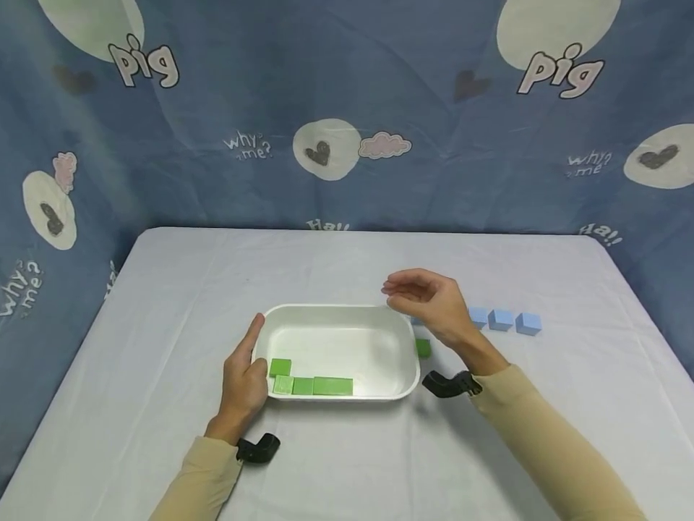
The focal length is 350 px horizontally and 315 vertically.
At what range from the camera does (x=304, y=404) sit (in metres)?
0.522

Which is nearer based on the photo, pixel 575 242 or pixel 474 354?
pixel 474 354

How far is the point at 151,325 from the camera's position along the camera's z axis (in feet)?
1.972

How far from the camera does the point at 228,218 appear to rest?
2.538 ft

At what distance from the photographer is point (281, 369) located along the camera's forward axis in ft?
1.784

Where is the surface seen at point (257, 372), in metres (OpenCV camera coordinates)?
(-0.120, 0.167, 0.464)

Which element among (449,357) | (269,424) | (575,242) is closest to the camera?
(269,424)

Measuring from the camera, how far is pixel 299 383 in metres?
0.532

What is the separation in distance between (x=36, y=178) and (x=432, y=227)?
710mm

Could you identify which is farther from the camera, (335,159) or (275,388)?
(335,159)

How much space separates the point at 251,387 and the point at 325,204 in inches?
17.00

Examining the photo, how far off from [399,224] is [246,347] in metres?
0.461

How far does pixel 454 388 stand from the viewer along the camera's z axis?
455 millimetres

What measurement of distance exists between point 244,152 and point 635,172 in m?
0.716

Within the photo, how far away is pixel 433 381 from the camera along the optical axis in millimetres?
462

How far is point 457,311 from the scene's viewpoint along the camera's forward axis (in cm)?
46.0

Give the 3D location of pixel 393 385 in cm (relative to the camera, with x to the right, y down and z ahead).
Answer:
(7.1, 21.5, 54.8)

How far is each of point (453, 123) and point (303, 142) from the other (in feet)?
0.831

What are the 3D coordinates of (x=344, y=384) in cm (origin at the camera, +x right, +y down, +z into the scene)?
(-0.4, 21.1, 54.0)

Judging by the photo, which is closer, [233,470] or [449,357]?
[233,470]

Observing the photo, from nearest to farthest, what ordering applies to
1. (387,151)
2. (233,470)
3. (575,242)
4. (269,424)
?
(233,470), (269,424), (387,151), (575,242)

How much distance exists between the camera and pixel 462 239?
2.582ft

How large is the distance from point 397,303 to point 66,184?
56.8 cm
